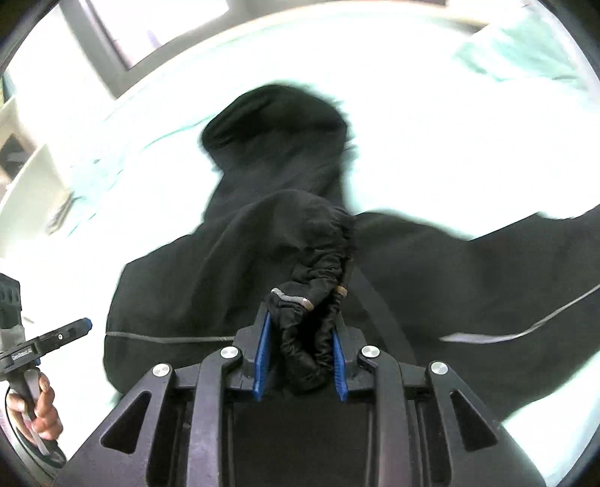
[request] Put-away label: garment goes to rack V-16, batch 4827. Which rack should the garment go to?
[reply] The garment should go to rack V-16.
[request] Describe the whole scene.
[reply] A black garment with thin pale stripes is spread out on a pale mint-coloured sheet. A dark gripper with blue-lined jaws is at the bottom, with bunched black fabric between its jaws. At the left edge, a hand is holding another dark device with a blue tip.
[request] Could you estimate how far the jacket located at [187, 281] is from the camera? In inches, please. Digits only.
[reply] 8.7
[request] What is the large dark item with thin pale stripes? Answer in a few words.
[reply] A black jacket
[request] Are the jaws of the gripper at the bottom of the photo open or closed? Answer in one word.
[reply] Open
